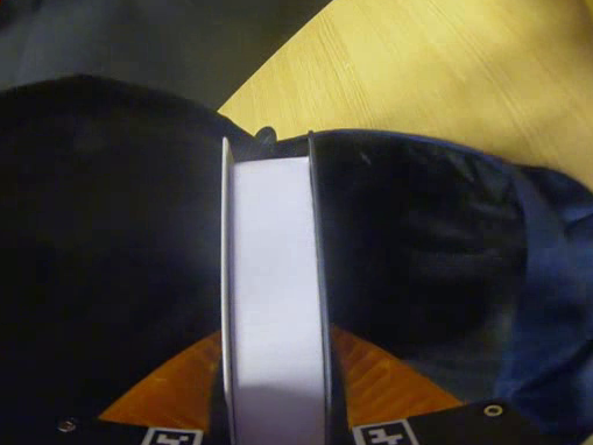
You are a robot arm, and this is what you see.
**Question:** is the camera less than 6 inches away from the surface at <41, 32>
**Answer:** no

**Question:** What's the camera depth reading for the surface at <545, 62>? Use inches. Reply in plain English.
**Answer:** Close to 9.0 inches.

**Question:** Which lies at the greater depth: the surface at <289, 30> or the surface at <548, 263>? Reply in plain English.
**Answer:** The surface at <289, 30> is the more distant one.

